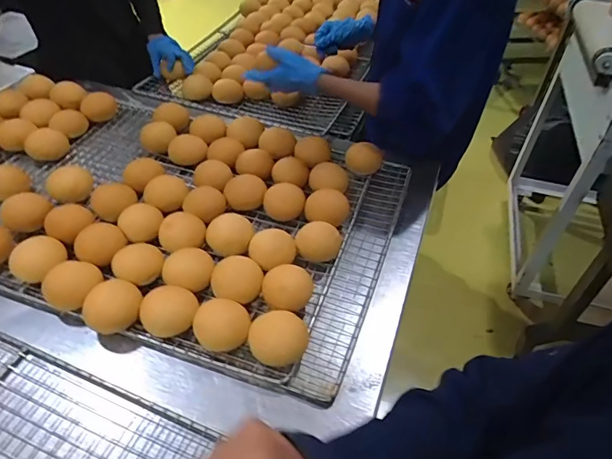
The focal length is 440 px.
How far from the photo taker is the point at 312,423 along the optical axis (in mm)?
564

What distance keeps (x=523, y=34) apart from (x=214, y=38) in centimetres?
147.4

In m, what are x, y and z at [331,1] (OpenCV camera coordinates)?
(0.083, -0.755, 1.468)

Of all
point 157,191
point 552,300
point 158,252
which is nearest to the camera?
point 158,252

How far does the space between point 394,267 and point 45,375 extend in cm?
53.5

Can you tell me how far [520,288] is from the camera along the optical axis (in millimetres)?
1576

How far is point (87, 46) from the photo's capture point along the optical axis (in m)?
1.23

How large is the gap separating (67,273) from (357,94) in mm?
557

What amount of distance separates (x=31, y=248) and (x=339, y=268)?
475 mm

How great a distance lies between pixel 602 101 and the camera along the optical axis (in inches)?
43.31

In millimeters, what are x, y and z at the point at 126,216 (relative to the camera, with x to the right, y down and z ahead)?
(-298, -22, 736)

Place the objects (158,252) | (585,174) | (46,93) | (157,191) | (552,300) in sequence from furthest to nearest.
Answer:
1. (552,300)
2. (585,174)
3. (46,93)
4. (157,191)
5. (158,252)

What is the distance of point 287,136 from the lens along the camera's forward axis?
0.91 meters

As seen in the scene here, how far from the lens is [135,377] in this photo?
1.944ft

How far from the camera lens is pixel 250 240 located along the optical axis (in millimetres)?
718

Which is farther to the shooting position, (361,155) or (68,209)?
(361,155)

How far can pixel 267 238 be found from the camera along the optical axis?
28.37 inches

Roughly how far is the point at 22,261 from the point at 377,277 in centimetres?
54.7

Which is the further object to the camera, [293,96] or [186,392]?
[293,96]

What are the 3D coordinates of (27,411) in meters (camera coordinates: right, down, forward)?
(-0.353, 0.231, 0.562)

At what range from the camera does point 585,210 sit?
1.86 metres

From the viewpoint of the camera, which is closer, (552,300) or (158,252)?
(158,252)

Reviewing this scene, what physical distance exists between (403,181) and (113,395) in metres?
0.62
